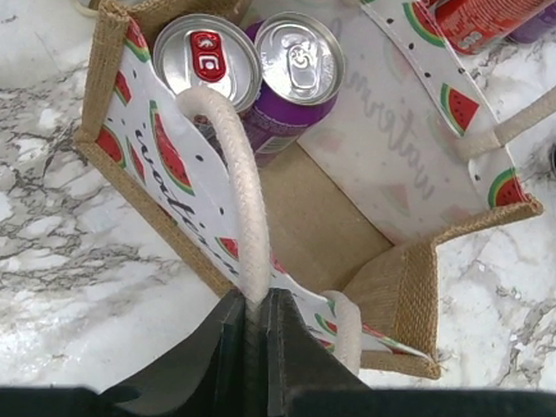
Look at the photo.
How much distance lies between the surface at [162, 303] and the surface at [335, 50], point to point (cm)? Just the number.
19.3
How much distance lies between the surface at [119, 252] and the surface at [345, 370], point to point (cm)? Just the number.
27.2
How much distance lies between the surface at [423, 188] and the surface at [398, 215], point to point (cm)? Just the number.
3.9
